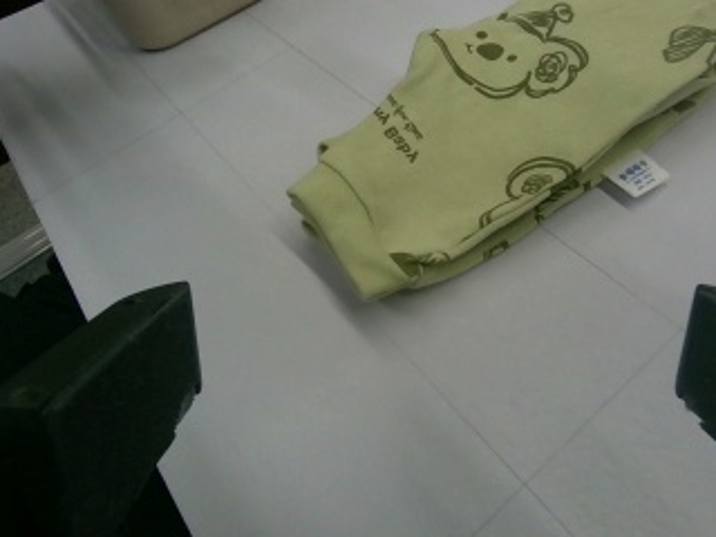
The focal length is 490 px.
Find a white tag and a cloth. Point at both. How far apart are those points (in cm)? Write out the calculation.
White tag: pixel (636, 173), depth ~ 23.7 cm
Cloth: pixel (540, 90), depth ~ 24.6 cm
Gap across the image ~ 6.2 cm
Depth gap = 24.6 - 23.7 = 0.9 cm
Distance = sqrt(gap across the image**2 + depth gap**2) = sqrt(6.2**2 + 0.9**2) = 6.3 cm
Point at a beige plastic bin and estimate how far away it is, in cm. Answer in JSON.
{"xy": [159, 23], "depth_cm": 34.9}
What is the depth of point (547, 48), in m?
0.254
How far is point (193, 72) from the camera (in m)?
0.348
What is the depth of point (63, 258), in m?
0.271
